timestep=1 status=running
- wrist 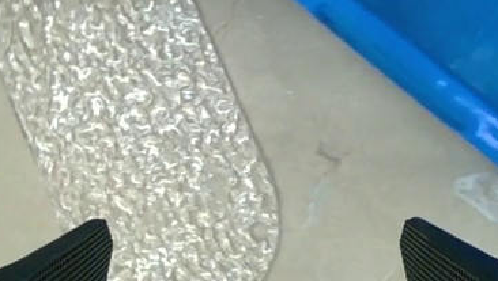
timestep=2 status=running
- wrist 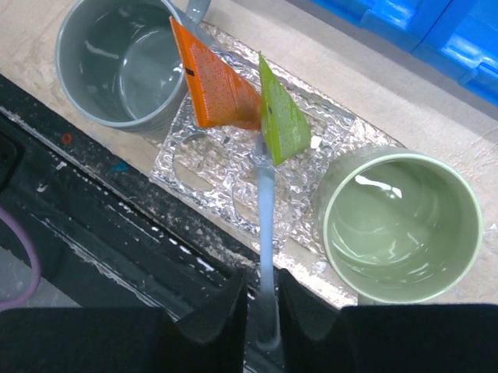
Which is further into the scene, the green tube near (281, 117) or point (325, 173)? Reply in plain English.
Point (325, 173) is deeper.

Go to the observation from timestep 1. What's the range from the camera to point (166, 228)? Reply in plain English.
Roughly 314 millimetres from the viewpoint.

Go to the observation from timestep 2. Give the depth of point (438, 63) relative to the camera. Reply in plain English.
Approximately 228 millimetres.

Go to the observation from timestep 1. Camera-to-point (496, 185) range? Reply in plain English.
Point (496, 185) sits about 273 millimetres away.

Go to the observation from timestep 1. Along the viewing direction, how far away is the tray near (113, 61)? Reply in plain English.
Maybe 312 millimetres.

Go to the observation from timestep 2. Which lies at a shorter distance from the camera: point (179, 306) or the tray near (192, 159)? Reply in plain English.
It's the tray near (192, 159).

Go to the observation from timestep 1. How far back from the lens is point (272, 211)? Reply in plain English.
Roughly 299 millimetres.

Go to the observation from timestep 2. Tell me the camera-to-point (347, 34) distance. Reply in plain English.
Close to 272 millimetres.

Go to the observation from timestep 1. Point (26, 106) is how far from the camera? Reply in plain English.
Point (26, 106) sits about 327 millimetres away.

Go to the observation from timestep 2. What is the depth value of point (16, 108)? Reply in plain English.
342 millimetres.

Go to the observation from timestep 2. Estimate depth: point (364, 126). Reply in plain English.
About 274 millimetres.

